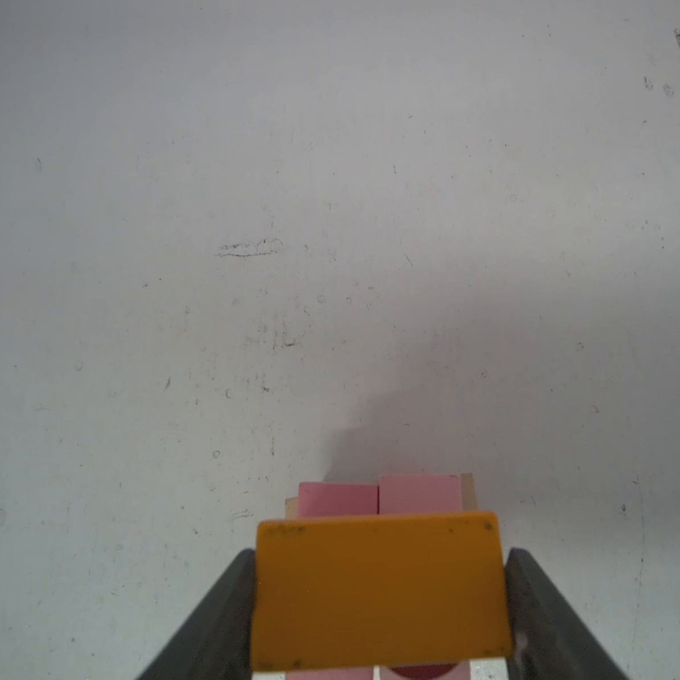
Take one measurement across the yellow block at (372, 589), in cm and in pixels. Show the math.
Real span ≈ 5.4 cm
Edges: (255, 596), (504, 583)
Span in the image = √((504 - 255)² + (596 - 583)²) = 249 px
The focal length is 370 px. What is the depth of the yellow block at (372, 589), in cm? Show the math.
Depth = focal length · real span / span in the image = 370 · 5.4 / 249 = 8.0 cm
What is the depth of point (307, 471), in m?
0.19
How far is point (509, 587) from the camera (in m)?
0.08
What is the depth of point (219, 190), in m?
0.24
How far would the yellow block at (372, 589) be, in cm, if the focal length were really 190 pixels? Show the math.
Depth = focal length · real span / span in the image = 190 · 5.4 / 249 = 4.1 cm
